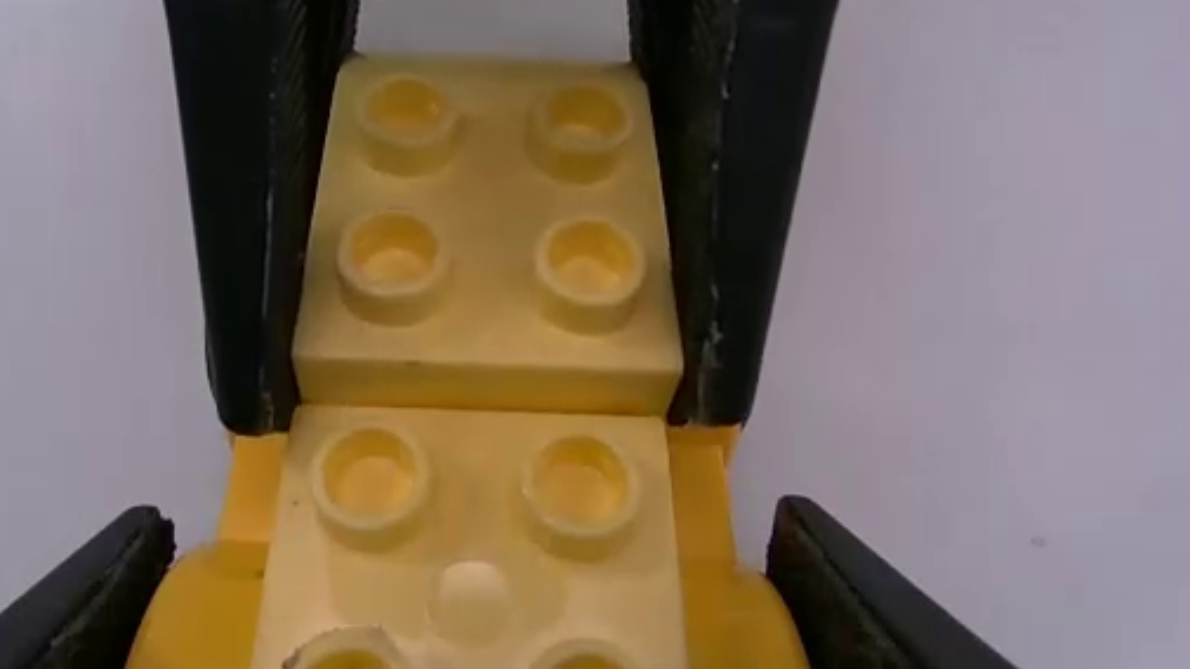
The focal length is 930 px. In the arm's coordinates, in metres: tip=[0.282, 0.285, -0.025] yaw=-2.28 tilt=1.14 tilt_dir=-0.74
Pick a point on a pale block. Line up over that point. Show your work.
Pale block: pixel (488, 224)
Spot straight below the gripper: (471, 559)
Error right in the picture ≈ 0.001 m
Error up in the picture ≈ 0.018 m
Picture right, in the arm's axes = (cos(yaw), sin(yaw)) = (cos(-2.28), sin(-2.28)) = (-0.651, -0.759)
Picture up, in the arm's axes = (-sin(yaw), cos(yaw)) = (0.759, -0.651)
Move = error right × picture right + error up × picture up = 0.001 × (-0.651, -0.759) + 0.018 × (0.759, -0.651) = (0.013, -0.012) m
Target = tip + move = (0.282, 0.285) + (0.013, -0.012) = (0.295, 0.273) m
Length of the move = √(0.013² + (-0.012)²) = 0.018 m
Lined up to begin with (within 0.02 m)? 0.018 < 0.02, so yes
